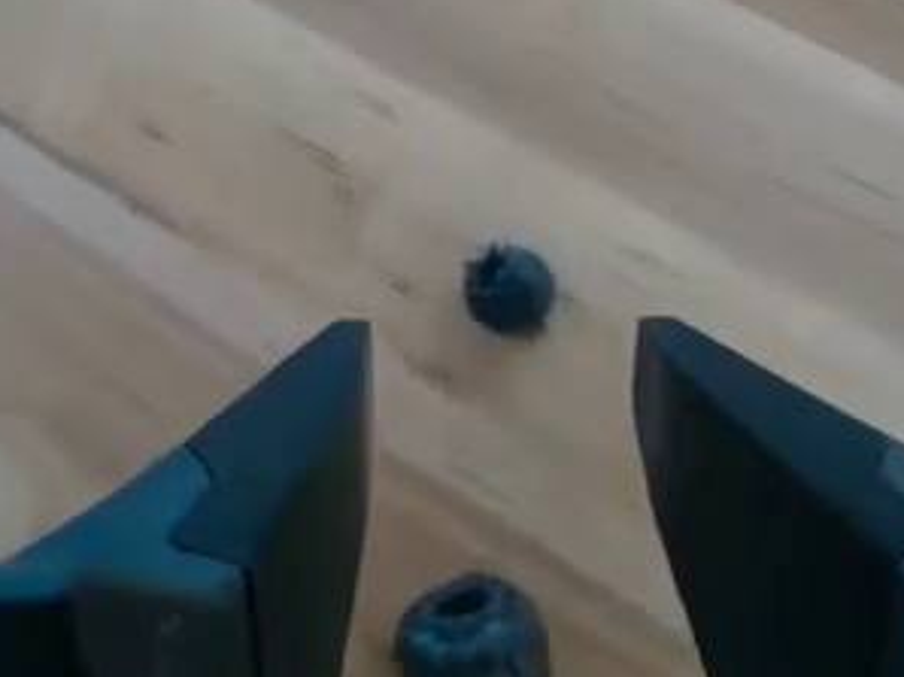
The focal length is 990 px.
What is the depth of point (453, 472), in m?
0.164
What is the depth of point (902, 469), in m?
0.070
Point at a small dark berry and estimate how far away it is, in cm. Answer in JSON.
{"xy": [474, 654], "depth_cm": 13.8}
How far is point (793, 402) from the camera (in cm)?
8.3
